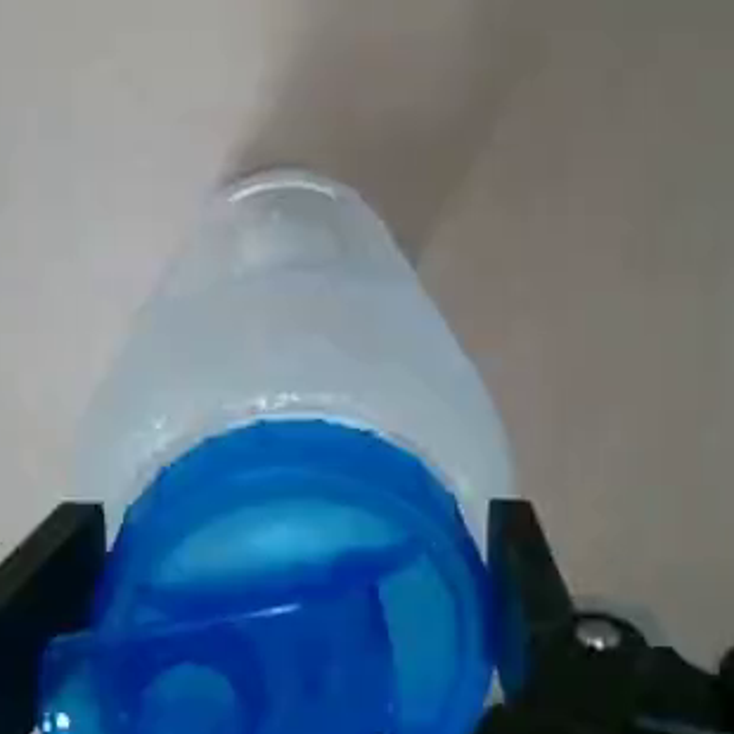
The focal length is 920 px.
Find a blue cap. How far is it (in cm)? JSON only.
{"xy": [285, 633], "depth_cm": 12.7}
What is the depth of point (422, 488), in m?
0.138
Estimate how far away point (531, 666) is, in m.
0.100
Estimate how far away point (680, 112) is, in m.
0.394
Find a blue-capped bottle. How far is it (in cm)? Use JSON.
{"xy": [297, 451], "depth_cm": 13.8}
